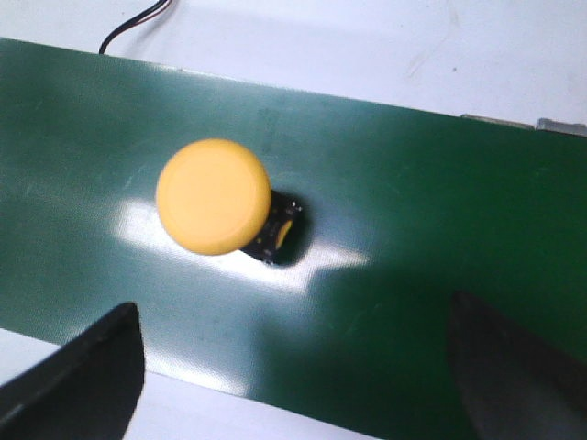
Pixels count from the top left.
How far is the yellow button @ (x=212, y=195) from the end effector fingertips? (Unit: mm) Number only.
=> 52
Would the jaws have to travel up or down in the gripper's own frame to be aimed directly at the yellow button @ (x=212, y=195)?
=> up
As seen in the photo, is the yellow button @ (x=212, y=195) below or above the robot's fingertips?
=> above
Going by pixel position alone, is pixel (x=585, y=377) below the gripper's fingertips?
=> yes
